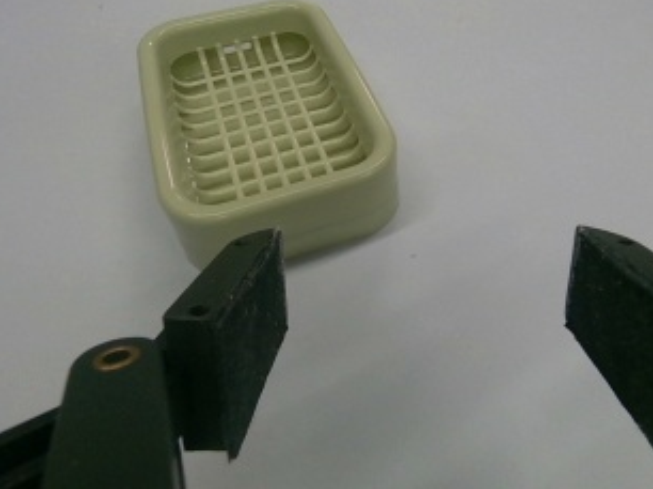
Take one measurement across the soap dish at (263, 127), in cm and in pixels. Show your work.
Physical size ~ 8.2 cm
Edge pixels: (152, 154), (380, 110)
Size in the image = sqrt((380 - 152)**2 + (154 - 110)**2) = 232 px
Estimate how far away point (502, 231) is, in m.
0.182
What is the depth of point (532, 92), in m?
0.230
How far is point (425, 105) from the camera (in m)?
0.224
